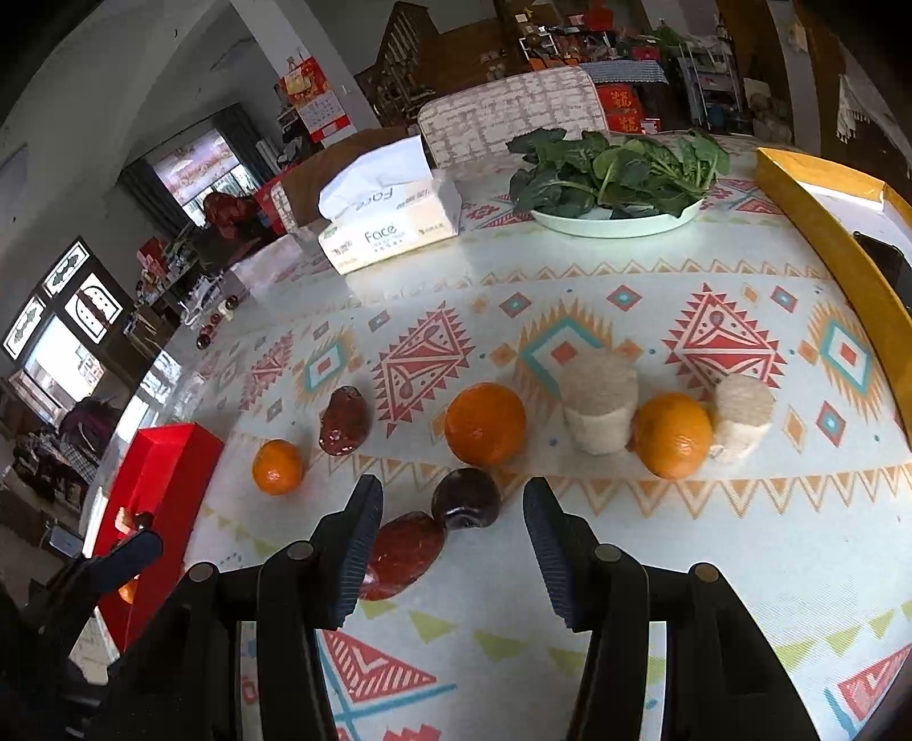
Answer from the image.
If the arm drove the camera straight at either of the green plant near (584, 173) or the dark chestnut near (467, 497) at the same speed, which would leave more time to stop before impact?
the green plant
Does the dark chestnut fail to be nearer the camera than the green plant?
no
